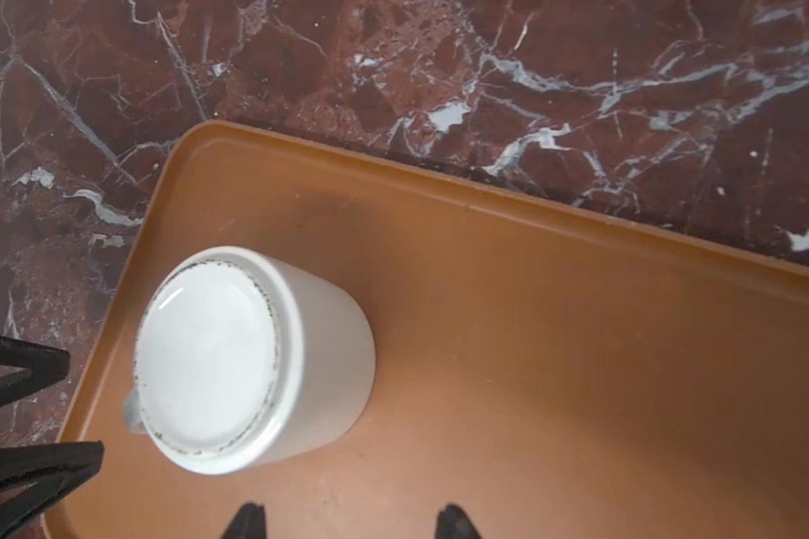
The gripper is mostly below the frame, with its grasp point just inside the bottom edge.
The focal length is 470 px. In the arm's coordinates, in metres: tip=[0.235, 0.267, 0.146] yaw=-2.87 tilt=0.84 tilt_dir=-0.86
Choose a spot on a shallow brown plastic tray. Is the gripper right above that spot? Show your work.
Shallow brown plastic tray: at (713, 435)
Going straight down, the gripper lands at: (465, 453)
Gap right in the image ≈ 0.094 m
Gap up in the image ≈ 0.009 m
Image right, in the arm's axes = (cos(yaw), sin(yaw)) = (cos(-2.87), sin(-2.87)) = (-0.963, -0.268)
Image up, in the arm's axes = (-sin(yaw), cos(yaw)) = (0.268, -0.963)
Move = gap right * image right + gap up * image up = 0.094 * (-0.963, -0.268) + 0.009 * (0.268, -0.963) = (-0.088, -0.034) m
New position = tip + move = (0.235, 0.267) + (-0.088, -0.034) = (0.147, 0.233) m
Distance to move = sqrt((-0.088)^2 + (-0.034)^2) = 0.094 m
Lined up (within 0.02 m)? 0.094 >= 0.02, so no
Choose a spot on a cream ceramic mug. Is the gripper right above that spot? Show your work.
Cream ceramic mug: at (256, 340)
Going straight down, the gripper lands at: (465, 453)
Gap right in the image ≈ -0.057 m
Gap up in the image ≈ 0.043 m
Image right, in the arm's axes = (cos(yaw), sin(yaw)) = (cos(-2.87), sin(-2.87)) = (-0.963, -0.268)
Image up, in the arm's axes = (-sin(yaw), cos(yaw)) = (0.268, -0.963)
Move = gap right * image right + gap up * image up = -0.057 * (-0.963, -0.268) + 0.043 * (0.268, -0.963) = (0.066, -0.026) m
New position = tip + move = (0.235, 0.267) + (0.066, -0.026) = (0.301, 0.241) m
Distance to move = sqrt(0.066^2 + (-0.026)^2) = 0.071 m
Lined up (within 0.02 m)? 0.071 >= 0.02, so no
